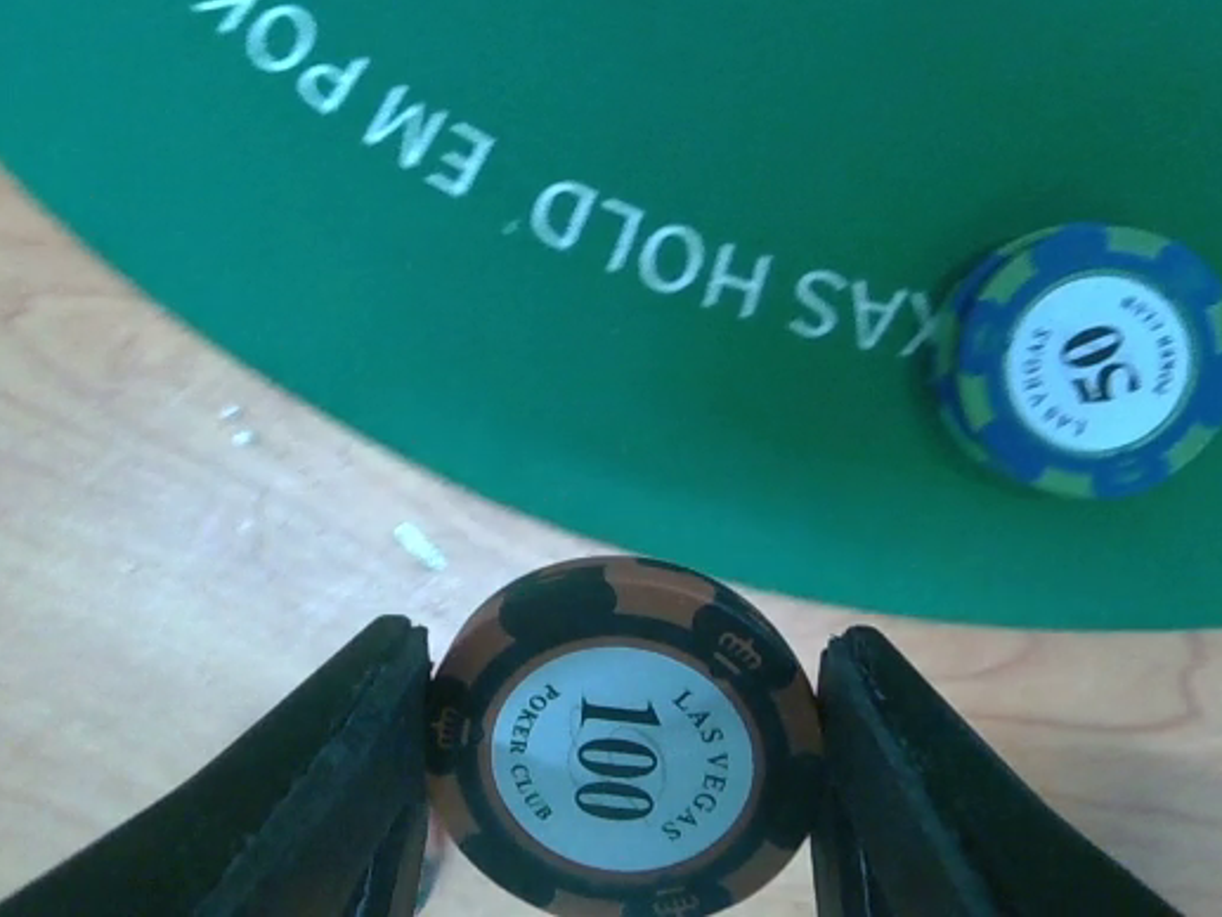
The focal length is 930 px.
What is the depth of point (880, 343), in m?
0.147
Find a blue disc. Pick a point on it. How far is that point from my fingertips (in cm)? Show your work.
Where the fingertips would meet: pixel (630, 676), depth ≈ 9.5 cm
Blue disc: pixel (1100, 348), depth ≈ 13.5 cm
Forward = object depth - fingertip depth = 13.5 - 9.5 = 4.0 cm
Right of the fingertips ≈ 6.9 cm
Down from the fingertips ≈ -3.4 cm
Distance = √(forward² + right² + down²) = √(4.0² + 6.9² + (-3.4)²) = 8.7 cm
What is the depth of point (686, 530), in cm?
15.3
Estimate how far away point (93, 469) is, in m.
0.161
